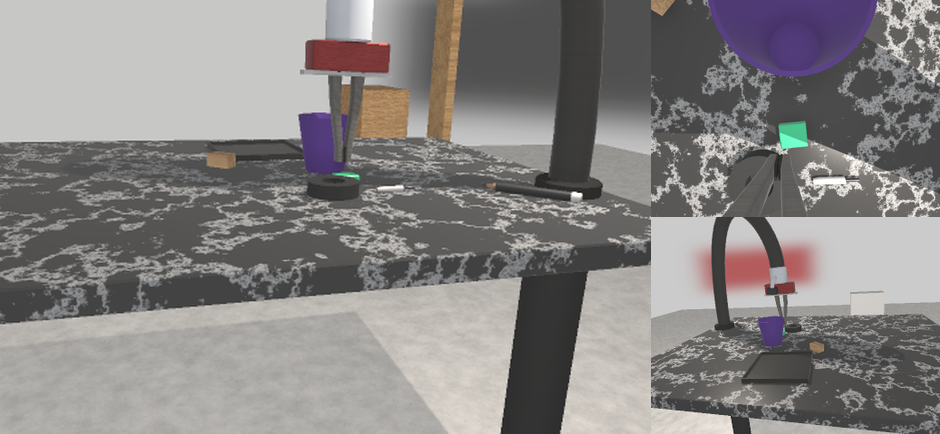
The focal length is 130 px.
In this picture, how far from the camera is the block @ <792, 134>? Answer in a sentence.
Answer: Its depth is about 6 inches.
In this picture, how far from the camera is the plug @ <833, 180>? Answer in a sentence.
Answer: Its depth is about 6 inches.
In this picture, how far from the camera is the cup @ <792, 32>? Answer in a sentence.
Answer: Its depth is about 6 inches.
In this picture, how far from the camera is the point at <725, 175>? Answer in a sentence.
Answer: Its depth is about 7 inches.
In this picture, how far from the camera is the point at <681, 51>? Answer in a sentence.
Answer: Its depth is about 6 inches.
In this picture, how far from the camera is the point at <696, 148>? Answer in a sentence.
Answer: Its depth is about 7 inches.
